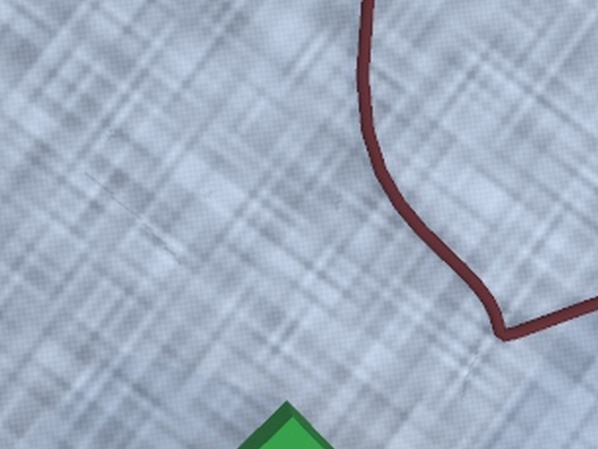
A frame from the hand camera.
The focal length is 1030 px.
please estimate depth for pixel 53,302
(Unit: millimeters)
271mm, roughly.
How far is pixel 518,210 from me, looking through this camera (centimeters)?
Looks like 27.7cm.
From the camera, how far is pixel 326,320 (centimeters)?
Maybe 27.3cm.
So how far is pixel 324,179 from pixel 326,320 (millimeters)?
About 38mm.
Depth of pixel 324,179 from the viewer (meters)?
Approximately 0.276m.
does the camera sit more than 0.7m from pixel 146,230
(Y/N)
N
